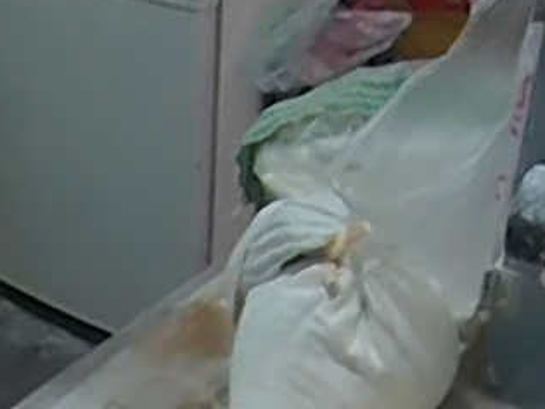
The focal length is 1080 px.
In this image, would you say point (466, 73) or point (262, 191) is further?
point (262, 191)

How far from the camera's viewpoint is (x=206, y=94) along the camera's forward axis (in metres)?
1.737

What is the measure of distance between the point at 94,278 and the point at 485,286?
1371 mm

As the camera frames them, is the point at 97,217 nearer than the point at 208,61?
No

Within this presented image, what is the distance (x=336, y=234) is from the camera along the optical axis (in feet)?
2.451

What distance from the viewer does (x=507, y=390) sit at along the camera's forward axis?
0.804 meters

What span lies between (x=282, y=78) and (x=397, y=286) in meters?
1.057

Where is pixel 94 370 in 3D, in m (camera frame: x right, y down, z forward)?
(-0.139, 0.130, 0.859)

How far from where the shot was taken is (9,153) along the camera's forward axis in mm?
2018

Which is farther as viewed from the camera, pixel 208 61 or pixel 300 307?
pixel 208 61

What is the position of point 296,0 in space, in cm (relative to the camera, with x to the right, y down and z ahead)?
(4.2, -33.2, 180.1)

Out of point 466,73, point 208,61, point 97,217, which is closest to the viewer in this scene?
point 466,73

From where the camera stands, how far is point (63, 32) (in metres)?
1.817

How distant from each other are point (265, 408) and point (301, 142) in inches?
10.31

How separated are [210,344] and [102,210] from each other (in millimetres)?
1139

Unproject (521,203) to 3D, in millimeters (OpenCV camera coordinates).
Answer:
(149, -1, 636)

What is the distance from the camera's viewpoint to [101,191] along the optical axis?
1.948 m

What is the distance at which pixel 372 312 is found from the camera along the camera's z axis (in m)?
0.727

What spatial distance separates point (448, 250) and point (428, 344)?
0.068 m

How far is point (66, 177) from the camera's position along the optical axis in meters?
1.974

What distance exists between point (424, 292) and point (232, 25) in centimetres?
101.7

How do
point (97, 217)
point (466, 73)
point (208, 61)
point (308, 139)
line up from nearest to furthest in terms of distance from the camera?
1. point (466, 73)
2. point (308, 139)
3. point (208, 61)
4. point (97, 217)

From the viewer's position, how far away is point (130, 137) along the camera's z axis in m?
1.855
